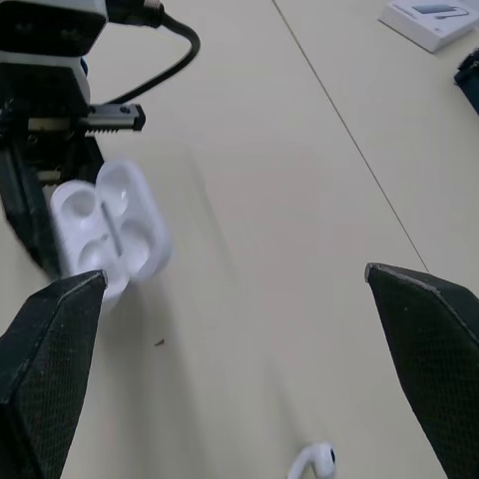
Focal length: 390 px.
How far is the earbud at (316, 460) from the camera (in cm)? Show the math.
True span ≈ 2.4 cm
Opposite edges: (294, 460), (335, 460)
Span in pixels = 335 - 294 = 41 px
Depth = focal length * true span / span in pixels = 390 * 2.4 / 41 = 22.8 cm
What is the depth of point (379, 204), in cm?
35.5
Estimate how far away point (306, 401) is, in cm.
23.8
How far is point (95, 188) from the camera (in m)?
0.168
